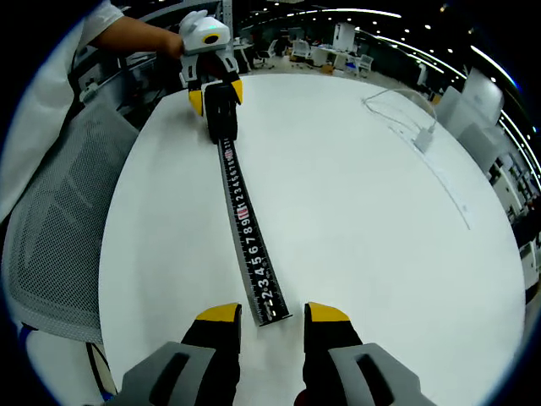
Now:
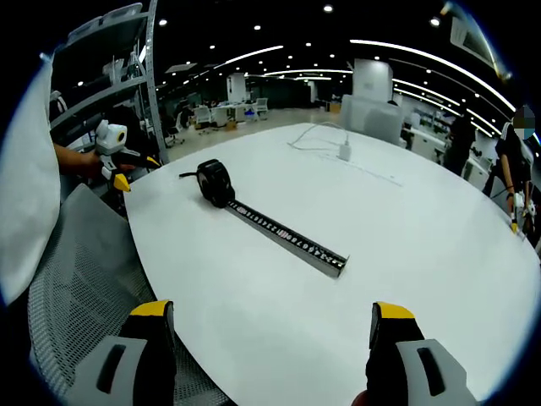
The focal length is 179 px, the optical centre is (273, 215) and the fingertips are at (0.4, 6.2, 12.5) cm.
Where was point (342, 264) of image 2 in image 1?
[277, 315]
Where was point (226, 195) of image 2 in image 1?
[227, 131]
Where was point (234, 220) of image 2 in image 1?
[214, 162]
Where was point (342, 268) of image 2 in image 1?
[276, 322]
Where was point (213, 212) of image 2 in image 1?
[203, 145]
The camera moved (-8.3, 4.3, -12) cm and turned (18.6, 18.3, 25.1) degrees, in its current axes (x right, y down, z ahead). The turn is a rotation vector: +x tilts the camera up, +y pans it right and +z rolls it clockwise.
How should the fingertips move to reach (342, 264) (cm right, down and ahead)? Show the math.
In image 1: (277, 315)
Lens distortion: large, but it mostly cancels out here
With the camera's turn undone = (277, 315) rotated by (-18.6, -18.3, -25.1) degrees = (284, 409)
Parallax in y = 409 − 264 = 145 px
Pixels from centre = 409 − 215 = 194 px
Depth = (focal length × move down − pixels from centre × move ahead) ÷ parallax = (179 × 4.3 − 194 × (-12)) ÷ 145 = (769.7 − (-2328)) ÷ 145 = 3097.7 ÷ 145 = 21.4 cm
Right of the camera ≈ 8.9 cm
Down from the camera ≈ 6.3 cm
From the fingertips = (right, down, depth) − fingertips = (8.9, 6.3, 21.4) − (0.4, 6.2, 12.5) = (8.5, 0.1, 8.9) cm
Between the fingers? no
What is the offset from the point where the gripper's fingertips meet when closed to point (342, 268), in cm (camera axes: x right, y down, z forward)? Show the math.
In image 1: (276, 322)
Lens distortion: large, but it mostly cancels out here
With the camera's turn undone = (276, 322) rotated by (-18.6, -18.3, -25.1) degrees = (287, 420)
Parallax in y = 420 − 268 = 152 px
Pixels from centre = 420 − 215 = 205 px
Depth = (focal length × move down − pixels from centre × move ahead) ÷ parallax = (179 × 4.3 − 205 × (-12)) ÷ 152 = (769.7 − (-2460)) ÷ 152 = 3229.7 ÷ 152 = 21.2 cm
Right of the camera ≈ 9.0 cm
Down from the camera ≈ 6.9 cm
From the fingertips = (right, down, depth) − fingertips = (9.0, 6.9, 21.2) − (0.4, 6.2, 12.5) = (8.6, 0.7, 8.7) cm
Between the fingers? no
